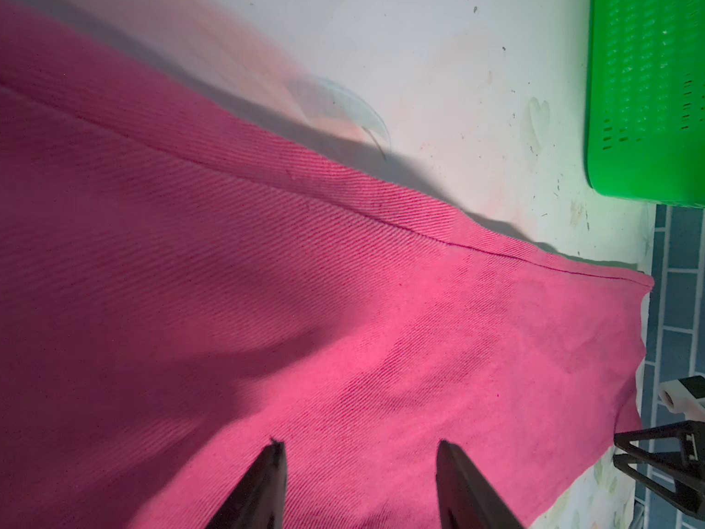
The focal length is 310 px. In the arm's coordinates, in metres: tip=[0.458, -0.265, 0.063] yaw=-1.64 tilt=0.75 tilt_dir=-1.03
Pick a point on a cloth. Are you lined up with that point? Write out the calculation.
Cloth: pixel (190, 293)
Spot straight below the gripper: (306, 401)
Gap right in the picture: about -0.040 m
Gap up in the picture: about 0.044 m
Picture right, in the arm's axes = (cos(yaw), sin(yaw)) = (cos(-1.64), sin(-1.64)) = (-0.069, -0.998)
Picture up, in the arm's axes = (-sin(yaw), cos(yaw)) = (0.998, -0.069)
Move = gap right * picture right + gap up * picture up = -0.040 * (-0.069, -0.998) + 0.044 * (0.998, -0.069) = (0.047, 0.037) m
Goal = tip + move = (0.458, -0.265) + (0.047, 0.037) = (0.505, -0.228) m
Length of the move = sqrt(0.047^2 + 0.037^2) = 0.060 m
Lined up (within 0.02 m)? 0.060 >= 0.02, so no
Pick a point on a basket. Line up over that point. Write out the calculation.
Basket: pixel (684, 71)
Spot straight below the gripper: (306, 401)
Gap right in the picture: about 0.287 m
Gap up in the picture: about 0.180 m
Picture right, in the arm's axes = (cos(yaw), sin(yaw)) = (cos(-1.64), sin(-1.64)) = (-0.069, -0.998)
Picture up, in the arm's axes = (-sin(yaw), cos(yaw)) = (0.998, -0.069)
Move = gap right * picture right + gap up * picture up = 0.287 * (-0.069, -0.998) + 0.180 * (0.998, -0.069) = (0.160, -0.299) m
Goal = tip + move = (0.458, -0.265) + (0.160, -0.299) = (0.618, -0.564) m
Length of the move = sqrt(0.160^2 + (-0.299)^2) = 0.339 m
Lined up before moving (within 0.02 m)? 0.339 >= 0.02, so no
